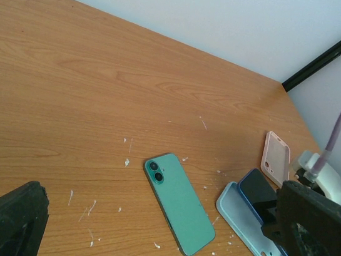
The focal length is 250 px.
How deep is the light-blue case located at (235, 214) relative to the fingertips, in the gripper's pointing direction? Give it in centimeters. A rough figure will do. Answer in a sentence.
The axial distance from the jaws to the light-blue case located at (235, 214) is 23 centimeters.
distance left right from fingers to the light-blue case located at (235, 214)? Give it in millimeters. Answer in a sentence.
The arm's lateral step to align the jaws with the light-blue case located at (235, 214) is 130 millimeters right.
